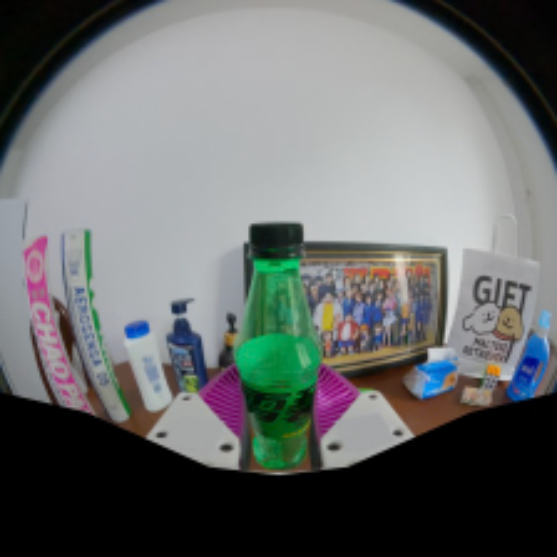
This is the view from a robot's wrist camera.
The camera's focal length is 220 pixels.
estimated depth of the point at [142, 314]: 54.2 centimeters.
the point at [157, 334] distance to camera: 55.4 centimeters.
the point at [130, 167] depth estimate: 47.4 centimeters.
